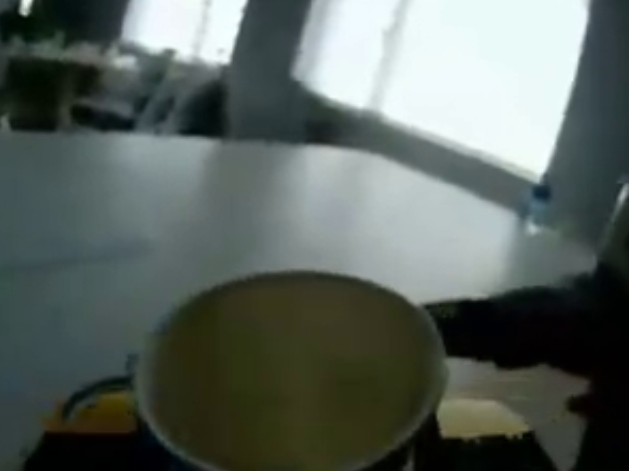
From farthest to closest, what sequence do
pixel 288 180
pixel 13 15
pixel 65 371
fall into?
pixel 13 15, pixel 288 180, pixel 65 371

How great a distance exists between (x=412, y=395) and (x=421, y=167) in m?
2.416

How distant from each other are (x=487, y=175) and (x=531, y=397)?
1928 mm

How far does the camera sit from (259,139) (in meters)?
1.622

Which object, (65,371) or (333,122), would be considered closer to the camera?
(65,371)

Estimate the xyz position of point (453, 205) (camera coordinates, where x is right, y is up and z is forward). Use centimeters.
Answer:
(48.1, 9.9, 151.9)

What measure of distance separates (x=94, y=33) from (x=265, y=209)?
4673 millimetres

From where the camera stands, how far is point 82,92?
2.968 meters

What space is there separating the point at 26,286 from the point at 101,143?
0.659 metres

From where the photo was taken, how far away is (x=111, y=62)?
115.11 inches

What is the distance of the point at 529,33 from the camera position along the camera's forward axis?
2.017 metres

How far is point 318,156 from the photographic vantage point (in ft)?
5.444

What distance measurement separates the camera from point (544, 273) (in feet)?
3.443

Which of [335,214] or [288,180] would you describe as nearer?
[335,214]

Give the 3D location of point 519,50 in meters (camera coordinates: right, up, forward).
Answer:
(1.095, 0.953, 2.069)

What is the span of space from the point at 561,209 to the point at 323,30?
1.847 meters

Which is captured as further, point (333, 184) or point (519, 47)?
point (519, 47)

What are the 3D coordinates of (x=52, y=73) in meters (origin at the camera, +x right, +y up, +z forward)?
(-1.992, 1.219, 2.874)

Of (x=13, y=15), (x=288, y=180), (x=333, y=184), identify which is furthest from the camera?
(x=13, y=15)

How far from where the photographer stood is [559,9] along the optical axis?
1.892m

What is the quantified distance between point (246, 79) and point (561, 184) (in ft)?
5.203

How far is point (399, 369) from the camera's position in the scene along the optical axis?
0.369ft

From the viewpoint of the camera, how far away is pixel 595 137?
1.872 m
